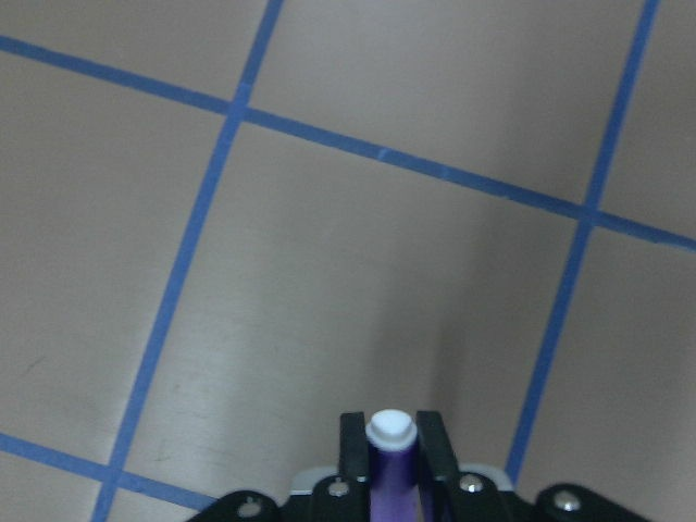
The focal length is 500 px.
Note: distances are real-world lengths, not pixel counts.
Query: The spot at pixel 363,117 from the spot at pixel 431,302, distance?
Result: 5.4 inches
Query: The spot at pixel 331,181 from the spot at pixel 149,327, distance?
Result: 6.2 inches
Query: The spot at pixel 583,333 from the spot at pixel 182,388, distance?
Result: 10.7 inches
Query: Check whether the distance from the camera to the spot at pixel 583,333 exceeds 5.6 inches. (yes/no)
Result: yes
Query: Could you estimate how far the spot at pixel 149,327 is from the camera?
Result: 13.2 inches
Query: 20 inches: is the spot at pixel 431,302 farther than that from the camera? (yes/no)
Result: no
